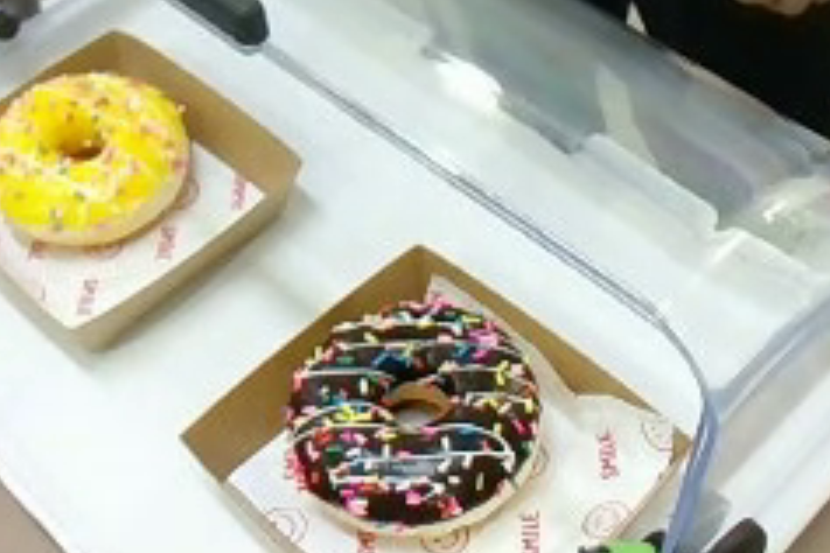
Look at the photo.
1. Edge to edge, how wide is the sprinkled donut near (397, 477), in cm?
Roughly 8.9 cm
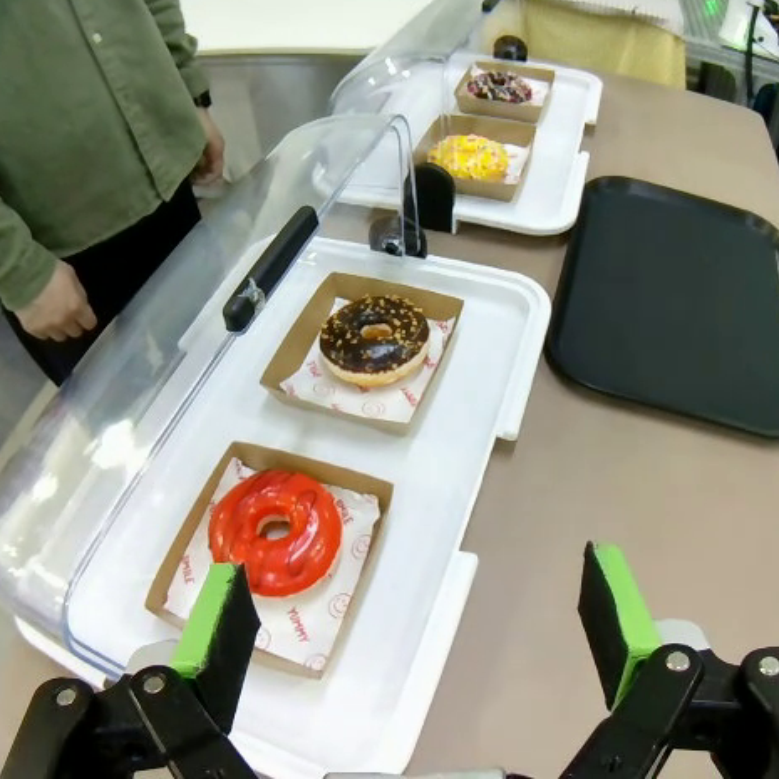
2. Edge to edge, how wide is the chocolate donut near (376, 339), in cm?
Roughly 9.0 cm
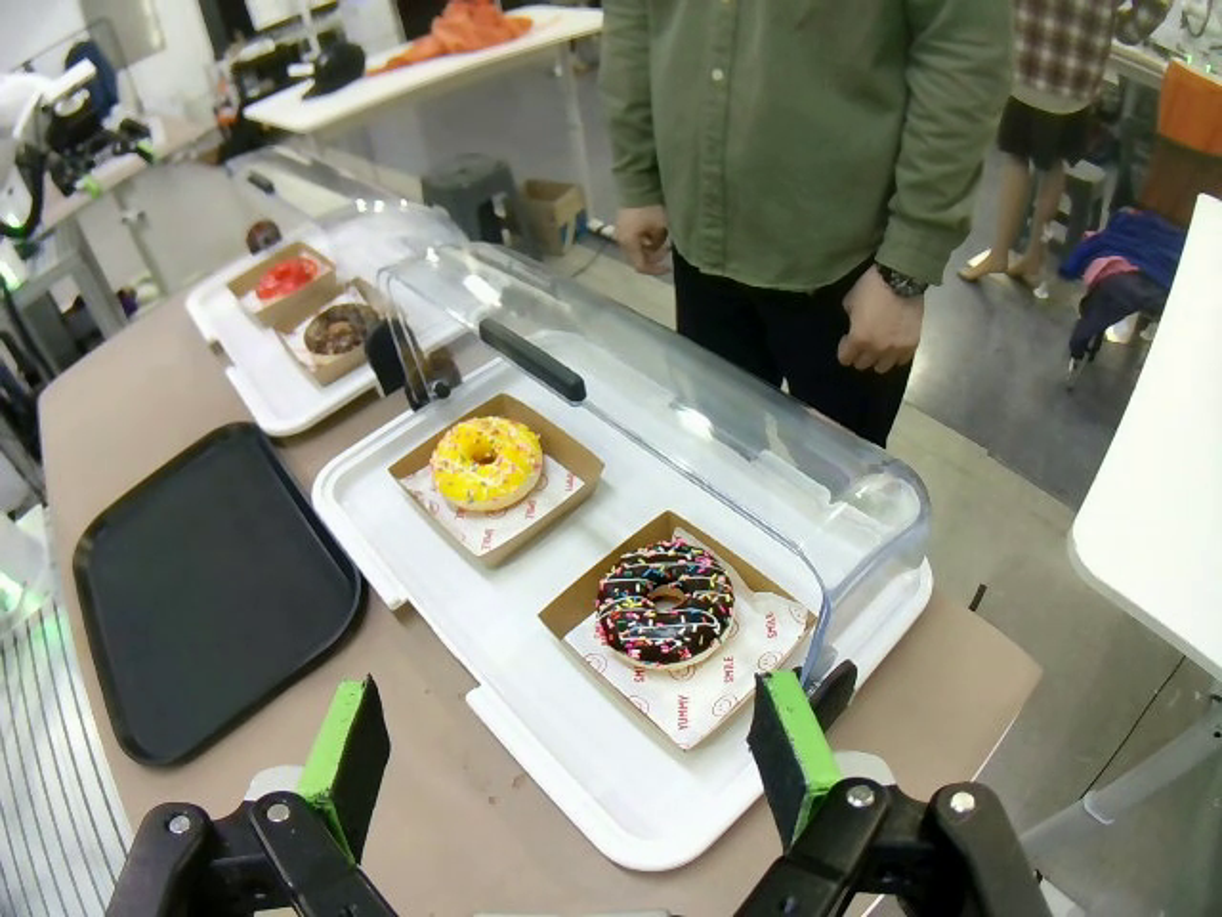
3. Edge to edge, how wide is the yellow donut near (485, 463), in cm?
Roughly 9.4 cm
